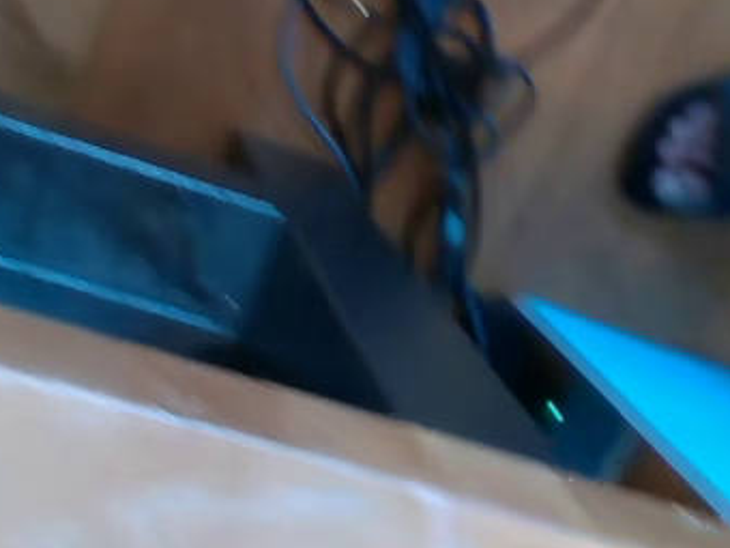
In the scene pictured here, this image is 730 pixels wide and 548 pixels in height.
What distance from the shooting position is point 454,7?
1.683 feet

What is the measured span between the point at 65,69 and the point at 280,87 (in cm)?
8.2

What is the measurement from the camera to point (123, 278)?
423mm

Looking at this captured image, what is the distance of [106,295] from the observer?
42.1 cm

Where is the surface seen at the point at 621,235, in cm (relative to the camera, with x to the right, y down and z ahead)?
(11.1, -1.7, 57.6)

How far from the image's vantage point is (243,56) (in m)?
0.49

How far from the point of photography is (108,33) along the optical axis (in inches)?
18.90

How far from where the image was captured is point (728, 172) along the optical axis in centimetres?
55.7

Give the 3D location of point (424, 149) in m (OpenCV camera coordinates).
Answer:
(0.024, -0.050, 0.527)

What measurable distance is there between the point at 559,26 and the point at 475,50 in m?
0.04

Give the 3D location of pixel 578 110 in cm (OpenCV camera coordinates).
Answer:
(8.8, -6.7, 54.6)

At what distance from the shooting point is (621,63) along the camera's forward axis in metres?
0.54

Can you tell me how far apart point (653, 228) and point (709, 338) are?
0.06 m

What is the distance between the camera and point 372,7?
501 mm

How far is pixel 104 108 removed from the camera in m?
0.49
